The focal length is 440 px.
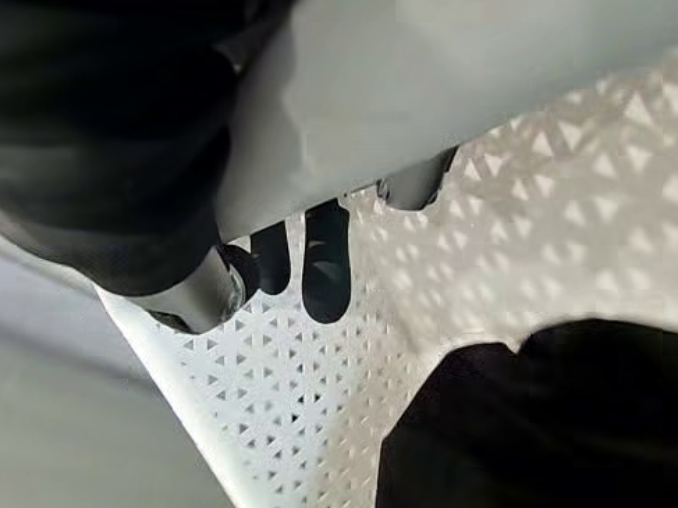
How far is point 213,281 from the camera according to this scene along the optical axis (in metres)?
0.09

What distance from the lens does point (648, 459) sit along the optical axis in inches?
5.49

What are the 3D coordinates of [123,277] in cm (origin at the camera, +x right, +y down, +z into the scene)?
(-3.9, 0.4, 7.6)

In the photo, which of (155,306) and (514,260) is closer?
(155,306)

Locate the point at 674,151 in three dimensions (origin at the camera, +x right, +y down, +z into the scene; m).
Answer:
(0.092, -0.028, 0.136)

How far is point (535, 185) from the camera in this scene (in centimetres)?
16.8

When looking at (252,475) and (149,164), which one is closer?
(149,164)

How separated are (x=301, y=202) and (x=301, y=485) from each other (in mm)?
153

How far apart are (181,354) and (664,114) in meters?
0.17

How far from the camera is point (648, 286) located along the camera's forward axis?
15.5cm

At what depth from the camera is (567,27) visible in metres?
0.05

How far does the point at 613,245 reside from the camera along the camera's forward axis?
159 mm

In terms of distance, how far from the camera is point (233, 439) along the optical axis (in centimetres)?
17.5

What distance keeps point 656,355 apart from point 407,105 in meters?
0.14

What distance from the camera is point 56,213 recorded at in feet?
0.20

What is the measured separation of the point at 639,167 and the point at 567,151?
20mm

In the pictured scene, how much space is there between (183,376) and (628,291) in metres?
0.16

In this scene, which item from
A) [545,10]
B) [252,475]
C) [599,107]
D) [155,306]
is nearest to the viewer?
[545,10]

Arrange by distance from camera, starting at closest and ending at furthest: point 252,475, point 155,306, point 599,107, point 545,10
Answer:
1. point 545,10
2. point 155,306
3. point 599,107
4. point 252,475

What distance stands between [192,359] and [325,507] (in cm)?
9.4

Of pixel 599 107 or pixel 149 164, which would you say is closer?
pixel 149 164

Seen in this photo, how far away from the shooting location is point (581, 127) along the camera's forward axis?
0.485 feet

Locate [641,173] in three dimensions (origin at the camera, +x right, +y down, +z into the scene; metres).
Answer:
(0.088, -0.023, 0.144)
